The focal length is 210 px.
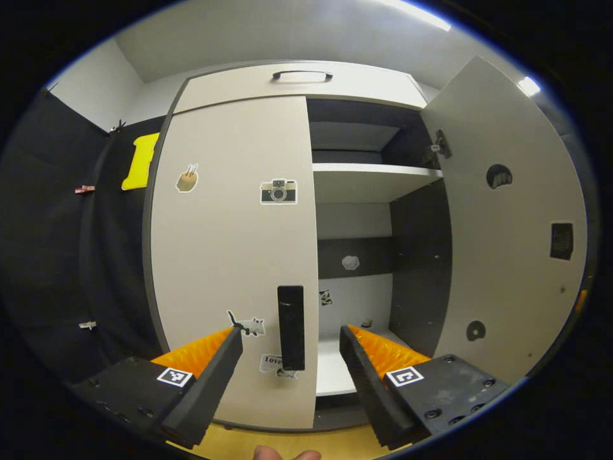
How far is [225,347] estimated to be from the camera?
102mm

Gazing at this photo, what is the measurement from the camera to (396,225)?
0.542m

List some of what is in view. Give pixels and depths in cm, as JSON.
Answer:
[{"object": "black vertical handle", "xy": [291, 327], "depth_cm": 22.0}]

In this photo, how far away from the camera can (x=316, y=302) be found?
0.255 meters

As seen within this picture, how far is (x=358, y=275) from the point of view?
1.876 ft

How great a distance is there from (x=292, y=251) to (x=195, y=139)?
0.260 meters

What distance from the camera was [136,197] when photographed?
1.967 ft

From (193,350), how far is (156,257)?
23.0 cm

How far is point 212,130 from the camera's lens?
274mm

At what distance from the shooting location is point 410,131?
372mm

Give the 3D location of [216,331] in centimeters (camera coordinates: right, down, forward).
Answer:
(-13.1, 17.2, 24.7)

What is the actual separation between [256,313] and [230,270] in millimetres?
76

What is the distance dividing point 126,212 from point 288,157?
77.2 cm

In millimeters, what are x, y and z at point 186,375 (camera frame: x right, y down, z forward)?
(-53, 77, 58)

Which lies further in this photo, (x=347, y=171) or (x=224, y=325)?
(x=347, y=171)

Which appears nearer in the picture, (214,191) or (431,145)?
(214,191)

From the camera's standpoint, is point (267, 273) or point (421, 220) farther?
point (421, 220)

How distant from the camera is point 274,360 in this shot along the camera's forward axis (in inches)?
9.75
